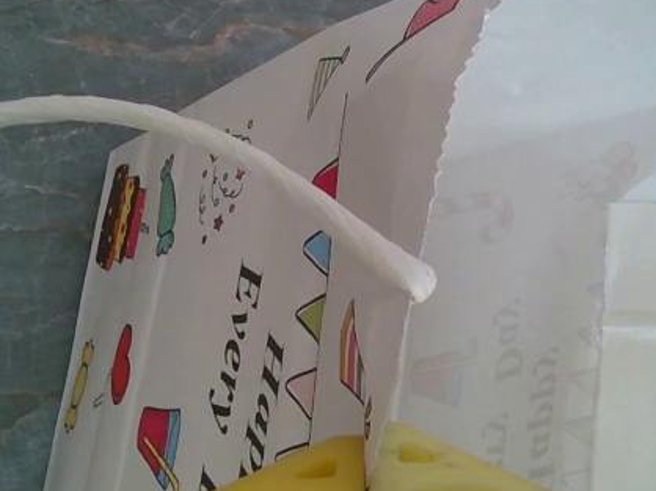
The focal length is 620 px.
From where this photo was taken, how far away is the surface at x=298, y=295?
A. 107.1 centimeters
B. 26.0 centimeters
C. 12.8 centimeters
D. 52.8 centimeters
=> C.
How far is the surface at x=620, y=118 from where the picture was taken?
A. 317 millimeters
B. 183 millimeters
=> B.
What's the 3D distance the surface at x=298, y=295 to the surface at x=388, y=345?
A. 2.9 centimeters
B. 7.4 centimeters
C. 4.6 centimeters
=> C.
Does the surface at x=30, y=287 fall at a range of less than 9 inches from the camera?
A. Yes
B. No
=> B.
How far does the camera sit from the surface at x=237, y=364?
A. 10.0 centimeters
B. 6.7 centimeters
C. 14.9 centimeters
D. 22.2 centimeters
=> C.
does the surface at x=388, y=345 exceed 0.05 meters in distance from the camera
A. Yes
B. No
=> A.
